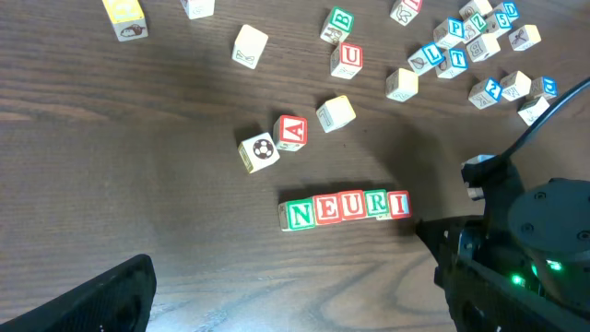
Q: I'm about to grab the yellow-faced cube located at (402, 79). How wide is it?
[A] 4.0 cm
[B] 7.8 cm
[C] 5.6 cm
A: A
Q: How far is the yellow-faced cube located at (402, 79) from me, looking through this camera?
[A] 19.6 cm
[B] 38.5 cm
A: B
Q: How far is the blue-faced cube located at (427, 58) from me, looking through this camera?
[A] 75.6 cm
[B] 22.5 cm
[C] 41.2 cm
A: C
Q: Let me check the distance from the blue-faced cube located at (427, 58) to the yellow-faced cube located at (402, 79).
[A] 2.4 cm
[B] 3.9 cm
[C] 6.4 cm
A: C
